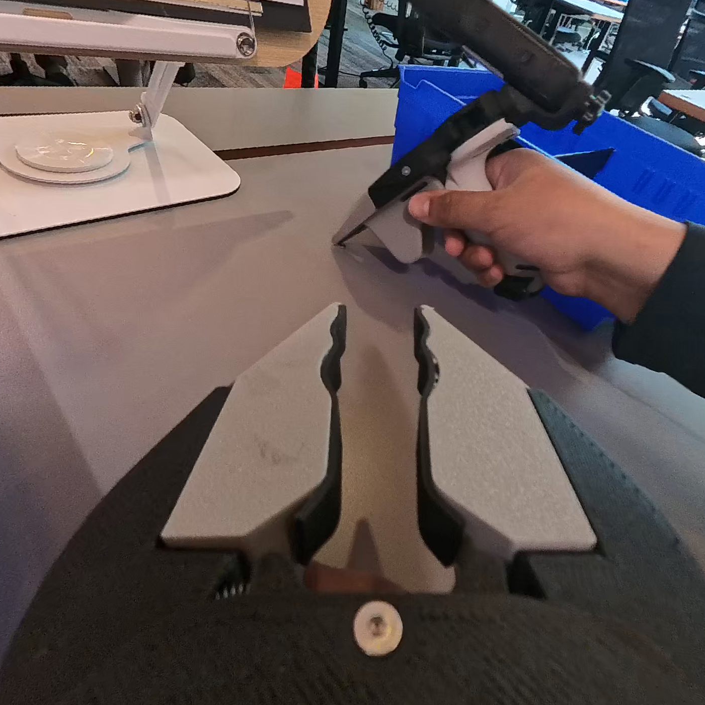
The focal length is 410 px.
distance camera the spot at pixel 273,353
Report lengths in cm. Answer in a sentence.
The distance from the camera to the spot at pixel 273,353 comes out to 10.8 centimeters.
From where this photo was taken, how far away is the spot at pixel 4,363 in cm? Answer in a sentence.
The depth at the spot at pixel 4,363 is 21.8 centimeters.
Tell me the distance between the camera and the spot at pixel 136,487. Report lengths in cm. Tell me briefly.
The depth of the spot at pixel 136,487 is 7.5 centimeters.
How far is the spot at pixel 513,381 away from the spot at pixel 4,363 in cm? Answer in a sentence.
The spot at pixel 513,381 and the spot at pixel 4,363 are 24.5 centimeters apart.
What distance separates the spot at pixel 253,654 from the spot at pixel 136,487 in cm? Answer in a sentence.
Between the spot at pixel 253,654 and the spot at pixel 136,487, the distance is 3.8 centimeters.
Tell me: the spot at pixel 187,216 or the spot at pixel 513,381, which is nearer the camera? Answer in a sentence.
Looking at the spot at pixel 187,216 and the spot at pixel 513,381, the camera sits closer to the spot at pixel 513,381.
does the spot at pixel 104,174 sit further than 22 centimeters away from the lens
Return a boolean.
True
